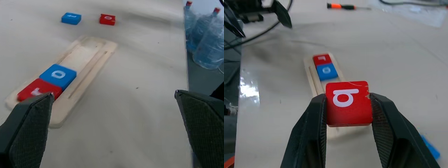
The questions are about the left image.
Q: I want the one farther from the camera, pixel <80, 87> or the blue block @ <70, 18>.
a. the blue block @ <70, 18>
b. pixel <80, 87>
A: a
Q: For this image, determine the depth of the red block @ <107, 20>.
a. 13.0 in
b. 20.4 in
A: a
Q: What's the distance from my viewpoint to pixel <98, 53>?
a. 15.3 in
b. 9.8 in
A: b
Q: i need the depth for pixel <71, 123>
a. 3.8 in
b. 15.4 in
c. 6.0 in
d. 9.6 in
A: c
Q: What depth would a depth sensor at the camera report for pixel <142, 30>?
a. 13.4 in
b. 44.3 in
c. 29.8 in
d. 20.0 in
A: a
